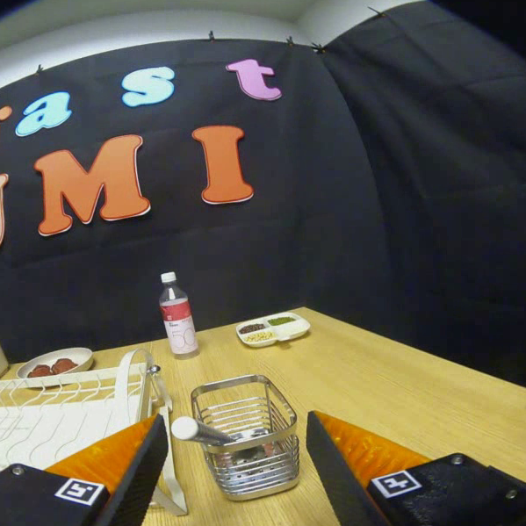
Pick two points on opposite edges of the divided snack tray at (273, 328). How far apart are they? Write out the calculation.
Actual span ≈ 15.1 cm
Edges: (238, 338), (307, 321)
Apparent span = √((307 - 238)² + (338 - 321)²) = 71 px
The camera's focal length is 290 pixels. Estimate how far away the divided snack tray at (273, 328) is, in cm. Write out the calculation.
Depth = focal length × actual span / apparent span = 290 × 15.1 / 71 = 61.7 cm
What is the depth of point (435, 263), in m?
0.738
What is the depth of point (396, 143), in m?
0.709
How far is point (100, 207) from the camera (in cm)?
71.4
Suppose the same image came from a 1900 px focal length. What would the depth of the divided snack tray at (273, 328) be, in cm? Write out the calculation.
Depth = focal length × actual span / apparent span = 1900 × 15.1 / 71 = 404.1 cm
